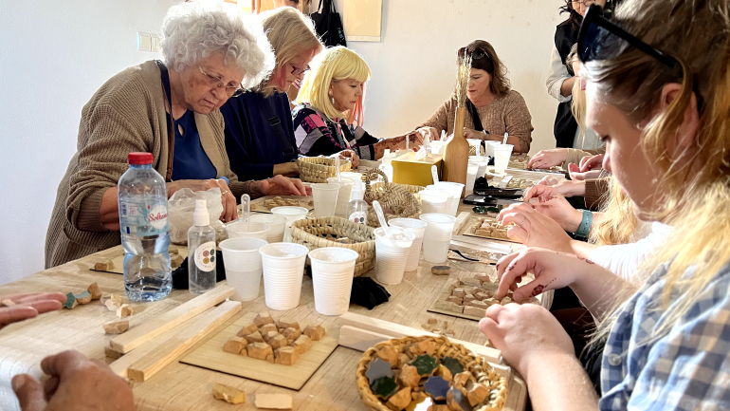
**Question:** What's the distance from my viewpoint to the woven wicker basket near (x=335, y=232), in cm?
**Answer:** 111.9

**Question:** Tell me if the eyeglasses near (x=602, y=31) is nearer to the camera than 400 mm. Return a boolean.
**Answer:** false

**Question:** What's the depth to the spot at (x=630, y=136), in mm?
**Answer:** 673

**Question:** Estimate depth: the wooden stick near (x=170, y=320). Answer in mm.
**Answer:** 839

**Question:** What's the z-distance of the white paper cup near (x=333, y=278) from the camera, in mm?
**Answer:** 900

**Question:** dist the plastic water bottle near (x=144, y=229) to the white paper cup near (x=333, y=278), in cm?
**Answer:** 28.5

